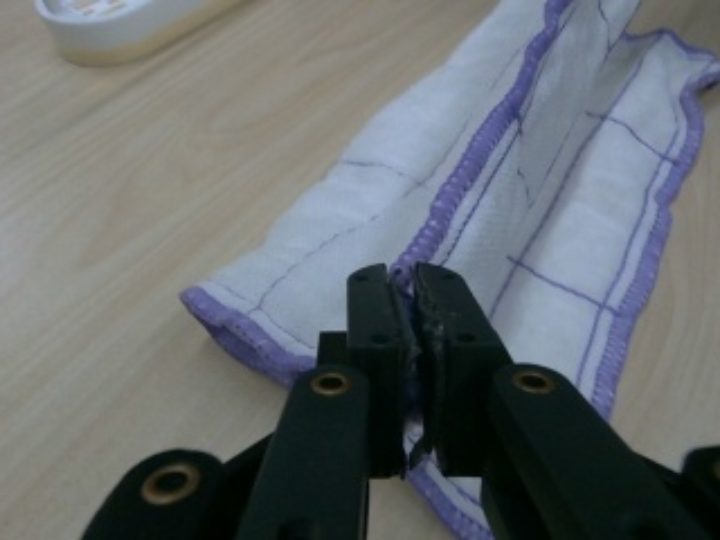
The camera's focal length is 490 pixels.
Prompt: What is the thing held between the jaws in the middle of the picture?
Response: It is a white cloth with purple stitched edges.

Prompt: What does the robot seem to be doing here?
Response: Picking up or folding a cloth.

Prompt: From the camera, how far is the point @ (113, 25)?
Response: 254 millimetres

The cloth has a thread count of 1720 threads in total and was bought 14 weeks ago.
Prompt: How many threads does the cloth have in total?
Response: The cloth has 1720 threads in total.

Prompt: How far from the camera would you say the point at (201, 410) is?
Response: 155 millimetres

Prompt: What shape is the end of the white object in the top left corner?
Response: The end that can be seen is rounded.

